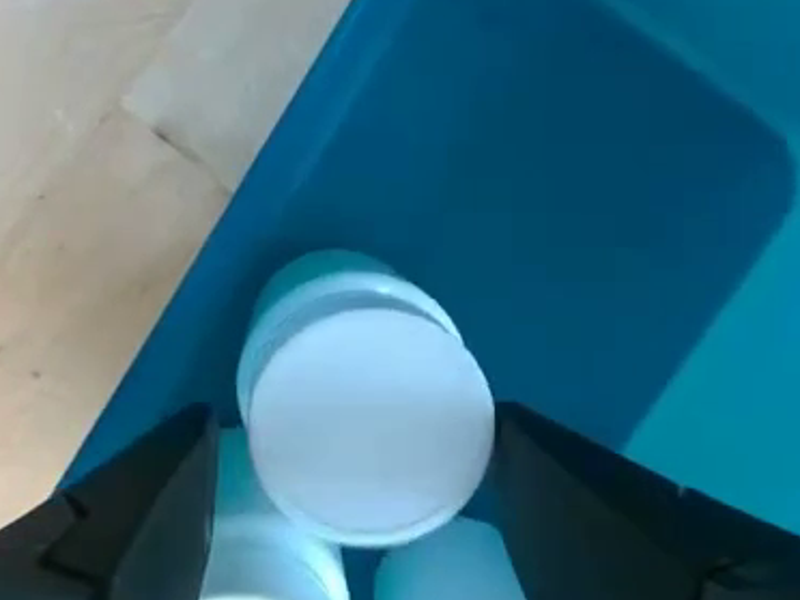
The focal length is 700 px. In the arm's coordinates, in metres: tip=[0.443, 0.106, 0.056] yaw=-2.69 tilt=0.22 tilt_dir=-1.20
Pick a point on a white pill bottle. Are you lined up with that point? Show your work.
White pill bottle: pixel (366, 422)
Going straight down, the gripper lands at: (369, 437)
Offset right in the picture ≈ -0.002 m
Offset up in the picture ≈ 0.005 m
Picture right, in the arm's axes = (cos(yaw), sin(yaw)) = (cos(-2.69), sin(-2.69)) = (-0.900, -0.436)
Picture up, in the arm's axes = (-sin(yaw), cos(yaw)) = (0.436, -0.900)
Move = offset right × picture right + offset up × picture up = -0.002 × (-0.900, -0.436) + 0.005 × (0.436, -0.900) = (0.004, -0.004) m
New position = tip + move = (0.443, 0.106) + (0.004, -0.004) = (0.447, 0.102) m
Length of the move = √(0.004² + (-0.004)²) = 0.006 m
Lined up (within 0.02 m)? 0.006 < 0.02, so yes
